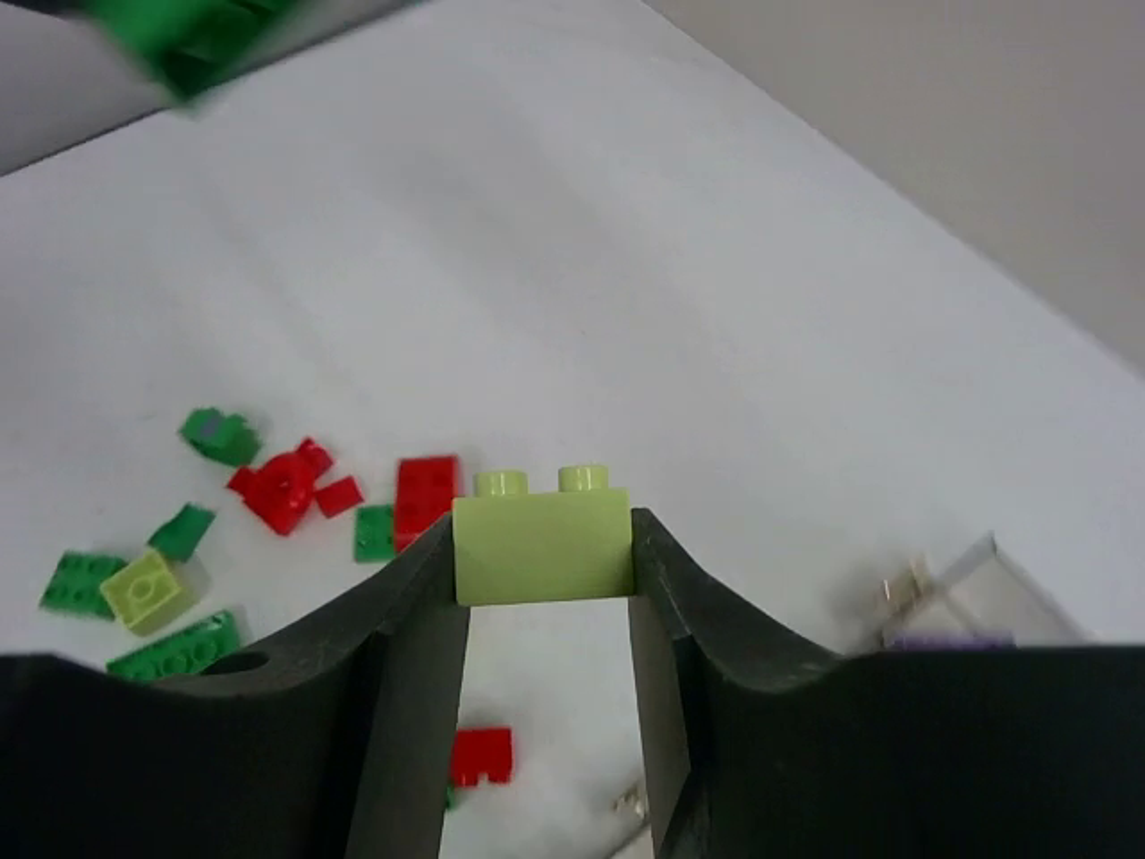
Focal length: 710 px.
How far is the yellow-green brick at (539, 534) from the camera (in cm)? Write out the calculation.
Physical size ≈ 3.2 cm
Edges: (454, 540), (631, 529)
Size in pixels = √((631 - 454)² + (540 - 529)²) = 177 px
Depth = focal length × physical size / size in pixels = 710 × 3.2 / 177 = 12.8 cm
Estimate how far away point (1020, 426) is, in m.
0.44
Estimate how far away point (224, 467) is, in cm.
42.8
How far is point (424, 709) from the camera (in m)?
0.10
